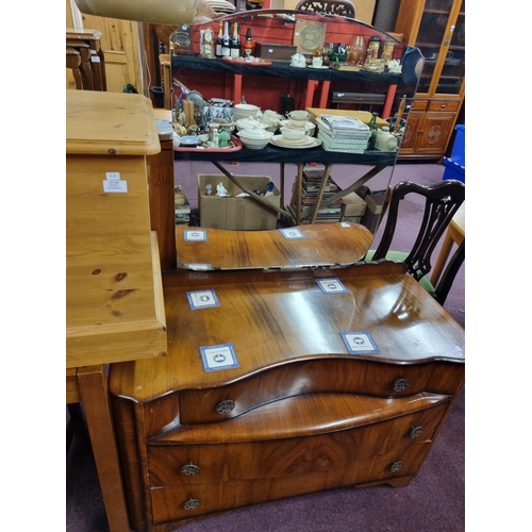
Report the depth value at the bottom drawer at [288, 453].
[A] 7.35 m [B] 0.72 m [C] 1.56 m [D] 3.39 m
C
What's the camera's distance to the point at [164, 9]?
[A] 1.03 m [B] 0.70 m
A
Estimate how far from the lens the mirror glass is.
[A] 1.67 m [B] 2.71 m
A
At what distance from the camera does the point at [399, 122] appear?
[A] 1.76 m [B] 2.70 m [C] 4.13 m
A
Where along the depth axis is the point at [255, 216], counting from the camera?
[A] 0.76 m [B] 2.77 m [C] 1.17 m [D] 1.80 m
D
